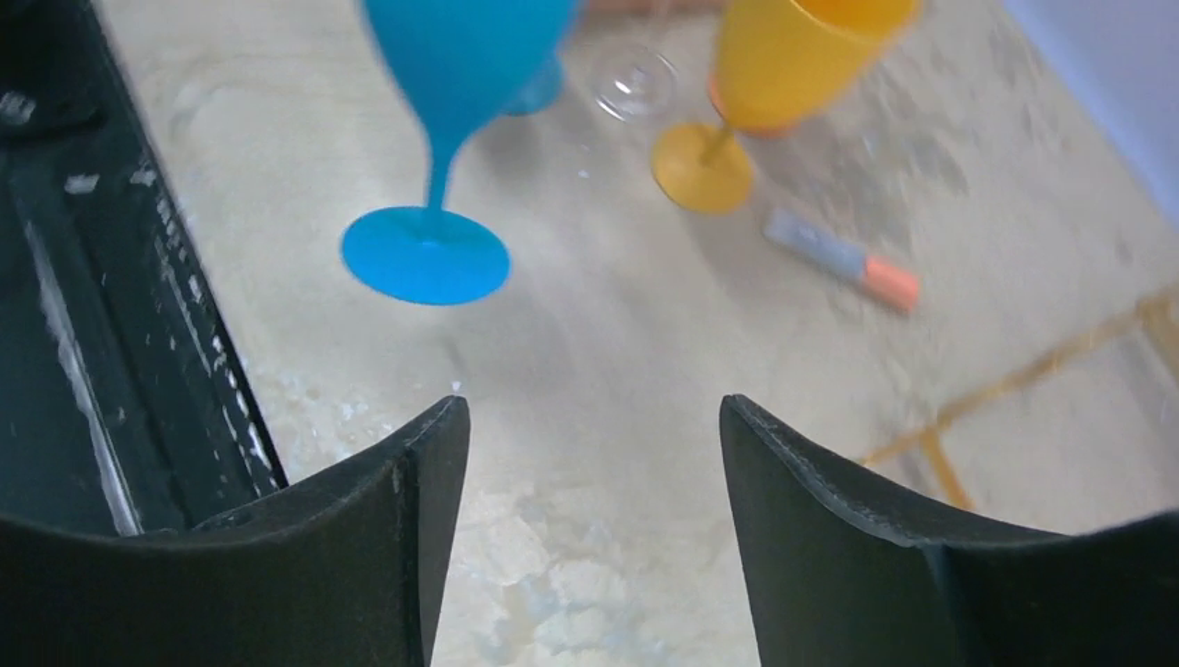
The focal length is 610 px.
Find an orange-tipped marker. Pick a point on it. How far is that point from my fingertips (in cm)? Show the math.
Where the fingertips would meet: at (594, 405), depth: about 15.0 cm
Orange-tipped marker: at (841, 261), depth: about 40.9 cm
Forward = object depth - fingertip depth = 40.9 - 15.0 = 25.9 cm
Right of the fingertips: about 16.5 cm
Down from the fingertips: about -7.1 cm
Straight-line distance = sqrt(forward^2 + right^2 + down^2) = sqrt(25.9^2 + 16.5^2 + (-7.1)^2) = 31.5 cm
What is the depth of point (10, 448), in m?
0.279
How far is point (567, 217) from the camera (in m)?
0.391
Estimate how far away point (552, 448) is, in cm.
34.2
